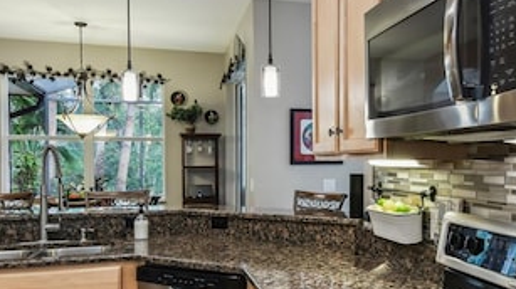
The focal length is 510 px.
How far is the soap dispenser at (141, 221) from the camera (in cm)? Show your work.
Edges: (141, 206), (142, 240)
True size ≈ 18.8 cm
Size in the image = sqrt((142 - 141)^2 + (240 - 206)^2) = 34 px
Depth = focal length * true size / size in the image = 510 * 18.8 / 34 = 282.0 cm
